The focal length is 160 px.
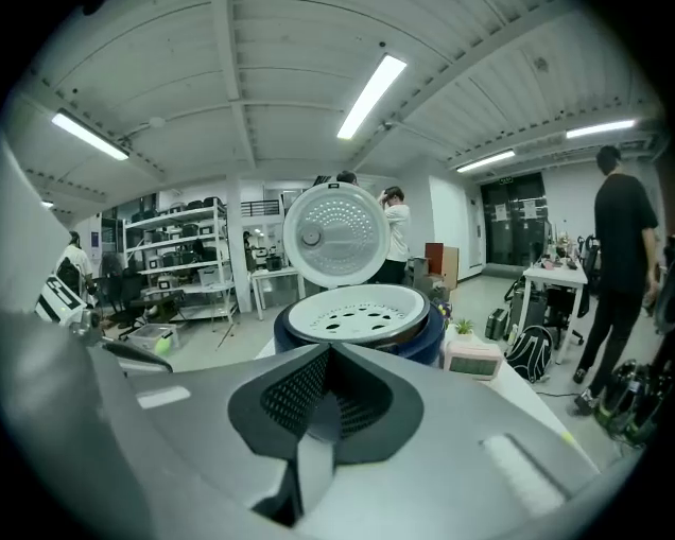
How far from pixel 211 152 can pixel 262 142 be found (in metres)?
0.929

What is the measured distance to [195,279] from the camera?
97.60 inches

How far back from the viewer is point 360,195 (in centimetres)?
38.9

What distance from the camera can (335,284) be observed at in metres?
0.389

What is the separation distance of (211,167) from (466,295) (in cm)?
543.3

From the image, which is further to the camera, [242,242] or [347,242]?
[242,242]

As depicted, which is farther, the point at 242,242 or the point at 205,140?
the point at 242,242

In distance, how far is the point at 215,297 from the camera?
2741 millimetres

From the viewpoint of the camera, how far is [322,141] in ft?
7.496

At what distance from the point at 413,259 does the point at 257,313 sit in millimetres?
3172

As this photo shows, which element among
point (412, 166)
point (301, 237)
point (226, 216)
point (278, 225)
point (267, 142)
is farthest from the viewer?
point (278, 225)

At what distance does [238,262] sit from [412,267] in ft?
11.146

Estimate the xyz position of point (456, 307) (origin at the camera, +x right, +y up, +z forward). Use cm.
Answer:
(188.3, -59.3, 218.4)

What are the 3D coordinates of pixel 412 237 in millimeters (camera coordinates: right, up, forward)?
(1684, 734, 3391)

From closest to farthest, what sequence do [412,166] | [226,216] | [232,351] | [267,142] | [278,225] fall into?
[232,351] < [267,142] < [226,216] < [412,166] < [278,225]

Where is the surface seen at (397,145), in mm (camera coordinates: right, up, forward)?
(1117, 2277, 2415)

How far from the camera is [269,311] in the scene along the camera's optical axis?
8.981 ft

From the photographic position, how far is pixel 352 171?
10.165 ft

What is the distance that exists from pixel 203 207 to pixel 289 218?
288.6 centimetres

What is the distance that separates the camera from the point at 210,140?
1622mm

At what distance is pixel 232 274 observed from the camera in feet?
8.687

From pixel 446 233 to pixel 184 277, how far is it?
540.3 centimetres
